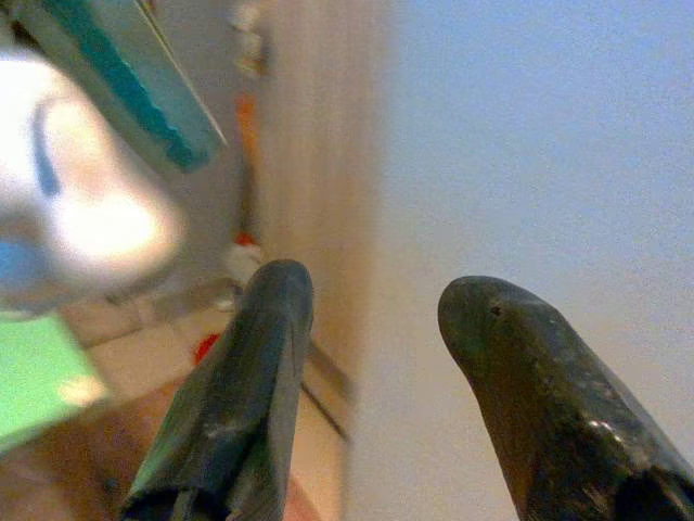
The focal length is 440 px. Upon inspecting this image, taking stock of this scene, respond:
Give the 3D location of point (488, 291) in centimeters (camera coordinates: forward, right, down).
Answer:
(8.6, 2.8, 0.7)

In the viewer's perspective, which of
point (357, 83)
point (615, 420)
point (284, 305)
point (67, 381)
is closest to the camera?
point (615, 420)

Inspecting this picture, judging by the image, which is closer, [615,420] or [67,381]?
[615,420]

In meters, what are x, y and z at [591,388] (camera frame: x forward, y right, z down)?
(0.061, 0.034, 0.018)

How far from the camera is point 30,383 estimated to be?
0.375 m

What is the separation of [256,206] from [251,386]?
0.877 metres

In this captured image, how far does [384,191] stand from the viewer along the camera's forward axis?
356 millimetres

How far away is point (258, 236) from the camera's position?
3.070 ft

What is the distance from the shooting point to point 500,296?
0.269ft

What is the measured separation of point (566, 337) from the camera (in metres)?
0.069

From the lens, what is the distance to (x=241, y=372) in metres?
0.062

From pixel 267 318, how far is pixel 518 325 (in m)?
0.042

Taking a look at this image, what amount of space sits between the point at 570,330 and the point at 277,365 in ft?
0.159

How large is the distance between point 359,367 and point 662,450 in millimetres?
413

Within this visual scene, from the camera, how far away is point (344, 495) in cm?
56.4

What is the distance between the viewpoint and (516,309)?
0.076 m

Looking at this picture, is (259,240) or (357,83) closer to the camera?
(357,83)

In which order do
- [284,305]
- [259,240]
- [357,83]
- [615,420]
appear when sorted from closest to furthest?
[615,420]
[284,305]
[357,83]
[259,240]

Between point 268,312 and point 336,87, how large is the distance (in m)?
0.622

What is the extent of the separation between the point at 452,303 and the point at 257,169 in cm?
82.2

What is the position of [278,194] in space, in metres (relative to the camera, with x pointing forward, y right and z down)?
(0.839, -0.129, -0.119)

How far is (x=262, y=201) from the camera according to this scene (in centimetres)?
88.7

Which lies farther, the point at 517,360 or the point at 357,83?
the point at 357,83
